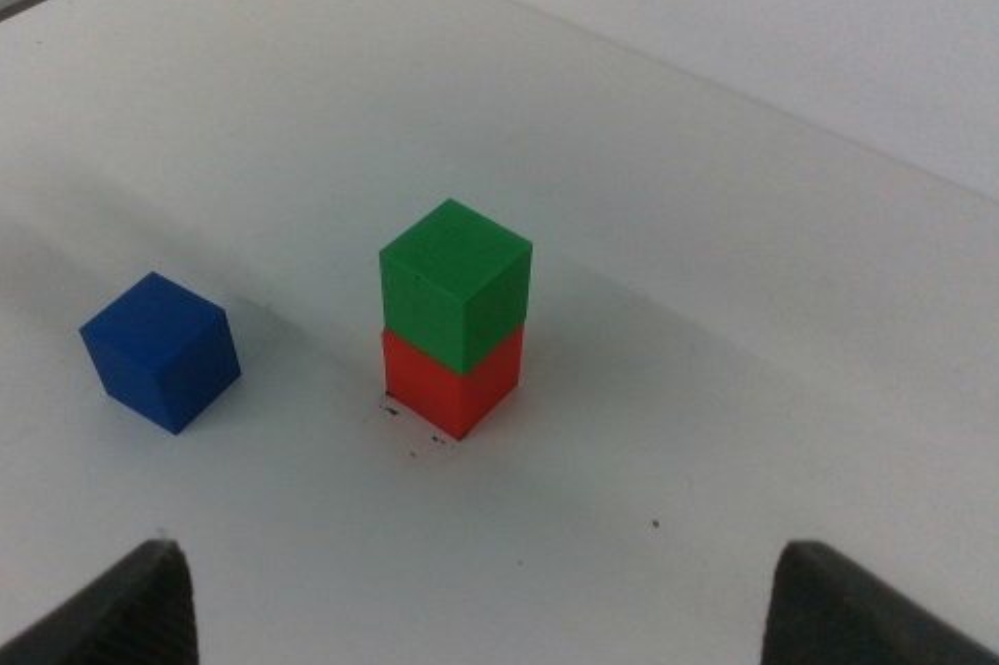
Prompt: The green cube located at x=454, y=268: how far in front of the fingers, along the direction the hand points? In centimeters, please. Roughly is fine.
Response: 30 centimeters.

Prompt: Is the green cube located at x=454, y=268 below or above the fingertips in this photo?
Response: Above.

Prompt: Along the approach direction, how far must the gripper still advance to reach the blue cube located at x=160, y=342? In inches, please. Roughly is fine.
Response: 13 inches.

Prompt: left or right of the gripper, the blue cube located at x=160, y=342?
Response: Left.

